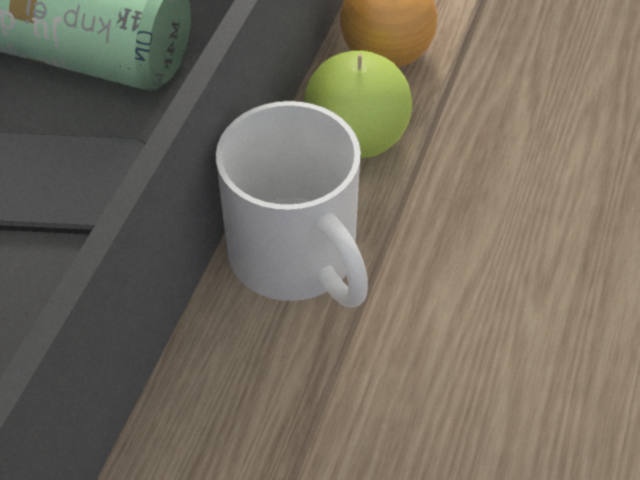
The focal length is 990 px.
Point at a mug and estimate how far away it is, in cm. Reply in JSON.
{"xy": [288, 173], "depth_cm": 57.3}
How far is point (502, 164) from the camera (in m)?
1.730
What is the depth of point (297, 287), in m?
0.541
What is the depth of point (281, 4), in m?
0.565
